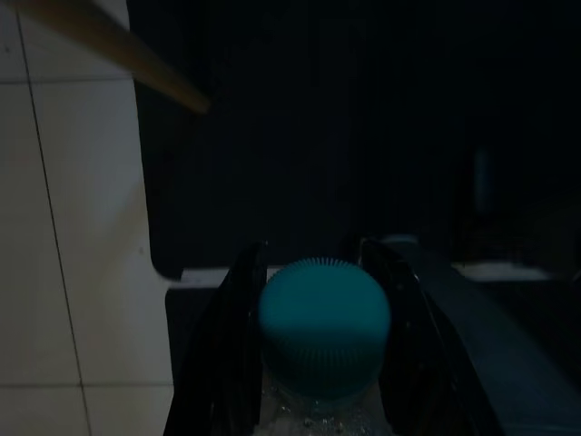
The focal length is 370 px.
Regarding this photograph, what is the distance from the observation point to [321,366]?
6.7cm

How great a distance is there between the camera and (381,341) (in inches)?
2.79

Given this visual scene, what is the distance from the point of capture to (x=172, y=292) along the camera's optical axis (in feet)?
1.98

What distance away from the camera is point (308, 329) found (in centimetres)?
7.0

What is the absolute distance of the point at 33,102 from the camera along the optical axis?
61.6 cm

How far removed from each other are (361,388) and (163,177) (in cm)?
54.7

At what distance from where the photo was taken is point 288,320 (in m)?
0.07

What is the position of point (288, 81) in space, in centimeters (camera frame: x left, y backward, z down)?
(0.9, -51.9, -18.9)

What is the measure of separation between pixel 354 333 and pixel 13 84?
76.5cm

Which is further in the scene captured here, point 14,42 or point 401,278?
point 14,42

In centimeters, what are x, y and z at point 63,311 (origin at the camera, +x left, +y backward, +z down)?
(42.4, -67.2, 17.6)

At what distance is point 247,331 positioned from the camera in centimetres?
7.3

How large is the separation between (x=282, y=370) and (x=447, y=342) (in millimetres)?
32

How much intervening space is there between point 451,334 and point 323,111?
48.0cm

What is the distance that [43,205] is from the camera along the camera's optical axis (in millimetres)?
631

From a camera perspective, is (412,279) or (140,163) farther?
(140,163)

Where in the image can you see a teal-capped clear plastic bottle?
[323,327]
